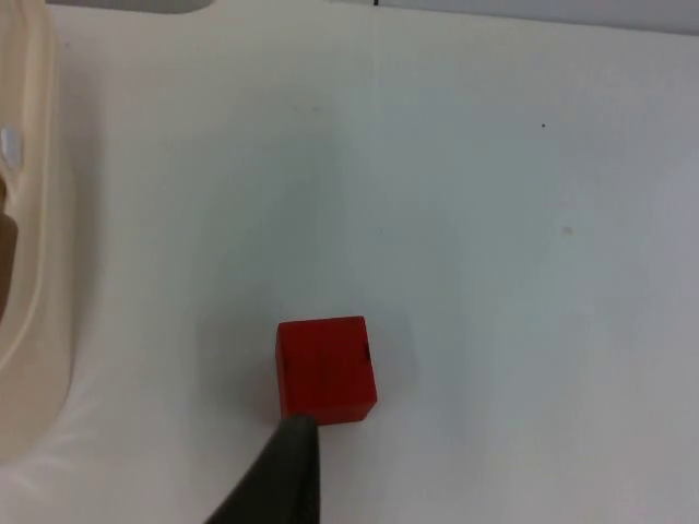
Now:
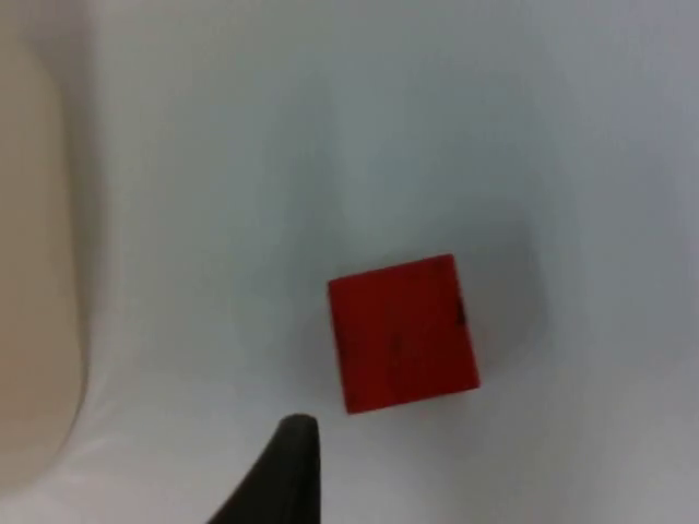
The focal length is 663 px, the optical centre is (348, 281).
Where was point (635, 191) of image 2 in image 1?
[473, 306]
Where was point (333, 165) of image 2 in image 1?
[280, 259]
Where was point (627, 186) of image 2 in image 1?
[469, 302]
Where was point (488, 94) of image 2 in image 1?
[388, 232]
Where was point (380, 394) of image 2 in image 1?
[308, 398]
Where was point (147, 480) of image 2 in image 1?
[110, 466]
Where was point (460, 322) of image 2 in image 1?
[365, 358]
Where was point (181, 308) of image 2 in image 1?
[155, 341]
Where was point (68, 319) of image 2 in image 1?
[71, 334]
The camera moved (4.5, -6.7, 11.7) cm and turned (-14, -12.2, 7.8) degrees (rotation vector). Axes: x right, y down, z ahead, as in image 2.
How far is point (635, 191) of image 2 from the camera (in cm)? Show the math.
In image 1: (473, 306)
Lens distortion: small
With the camera's turn undone = (473, 306) rotated by (14, 12.2, -7.8) degrees = (624, 109)
Shift in y = 109 - 191 = -82 px
Pixels from centre = 109 - 281 = -172 px
Depth = (focal length × move down - pixels from centre × move ahead) / shift = (663 × (-6.7) - (-172) × 11.7) / (-82) = (-4442.1 - (-2012.4)) / (-82) = -2429.7 / (-82) = 29.6 cm
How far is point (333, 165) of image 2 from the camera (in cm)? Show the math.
In image 1: (280, 259)
Lens distortion: small
With the camera's turn undone = (280, 259) rotated by (14, 12.2, -7.8) degrees = (408, 92)
Shift in x = 408 - 333 = 75 px
Pixels from centre = 408 - 348 = 60 px
Depth = (focal length × move right - pixels from centre × move ahead) / shift = (663 × 4.5 - 60 × 11.7) / 75 = (2983.5 - 702) / 75 = 2281.5 / 75 = 30.4 cm
